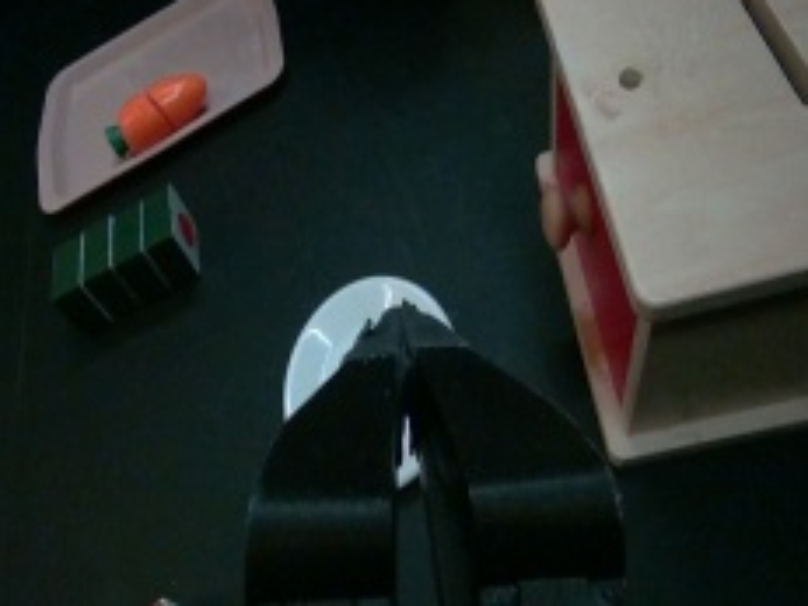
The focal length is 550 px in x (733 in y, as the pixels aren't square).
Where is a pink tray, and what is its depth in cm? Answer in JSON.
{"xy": [225, 33], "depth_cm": 45.6}
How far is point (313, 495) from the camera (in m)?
0.074
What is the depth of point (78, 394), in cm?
33.9
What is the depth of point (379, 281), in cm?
30.1
